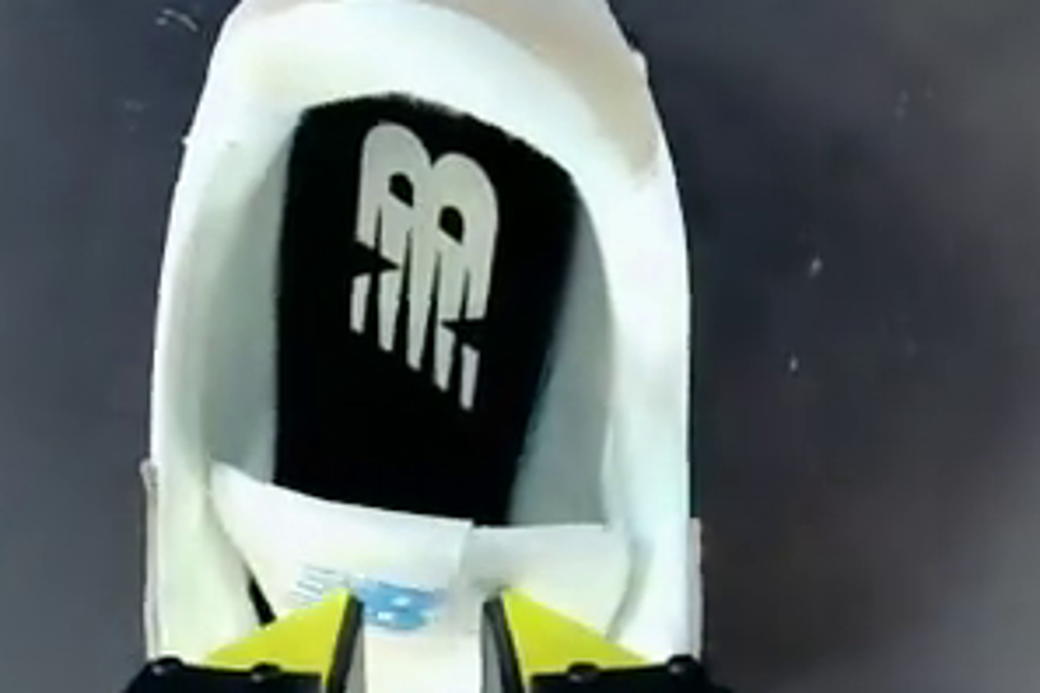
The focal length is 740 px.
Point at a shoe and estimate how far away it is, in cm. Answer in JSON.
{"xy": [421, 309], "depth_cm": 15.5}
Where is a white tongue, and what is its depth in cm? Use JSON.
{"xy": [421, 554], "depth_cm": 10.8}
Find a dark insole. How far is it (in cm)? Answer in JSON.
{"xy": [428, 225], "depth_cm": 15.2}
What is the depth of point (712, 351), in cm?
19.4
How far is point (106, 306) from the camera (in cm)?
20.6
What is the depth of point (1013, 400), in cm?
18.9
